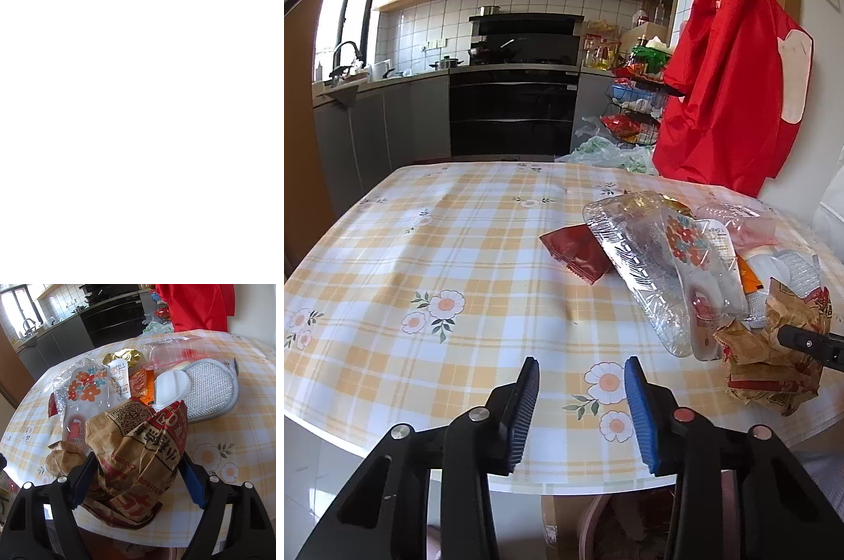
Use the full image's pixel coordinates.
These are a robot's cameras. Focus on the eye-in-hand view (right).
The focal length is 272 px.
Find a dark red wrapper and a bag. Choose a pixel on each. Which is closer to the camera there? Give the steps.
Dark red wrapper: at (577, 252), depth ≈ 26.1 cm
Bag: at (777, 352), depth ≈ 17.5 cm
Depths: 17.5 < 26.1
Closer: bag
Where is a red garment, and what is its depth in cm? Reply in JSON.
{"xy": [732, 88], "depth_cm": 40.5}
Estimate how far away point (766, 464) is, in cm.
5.0
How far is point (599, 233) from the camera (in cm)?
25.9
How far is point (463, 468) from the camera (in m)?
0.054
